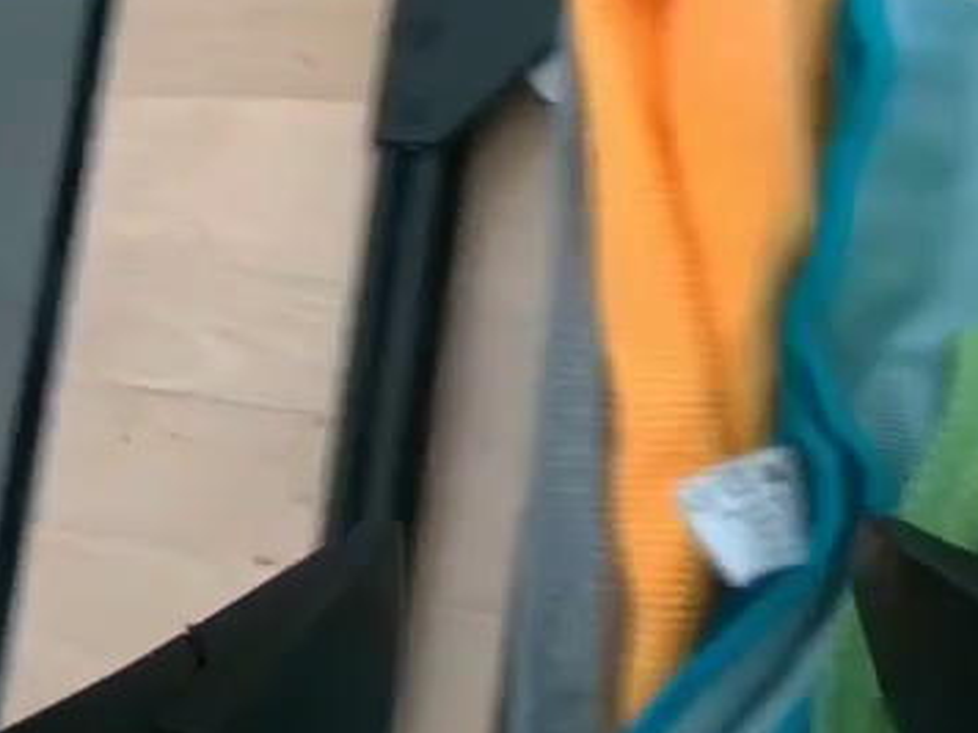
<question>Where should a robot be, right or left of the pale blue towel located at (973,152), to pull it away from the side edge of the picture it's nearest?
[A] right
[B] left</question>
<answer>[B]</answer>
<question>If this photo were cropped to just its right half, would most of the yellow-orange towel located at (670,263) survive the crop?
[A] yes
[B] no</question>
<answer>[A]</answer>
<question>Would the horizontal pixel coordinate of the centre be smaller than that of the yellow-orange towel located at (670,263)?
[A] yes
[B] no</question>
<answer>[A]</answer>
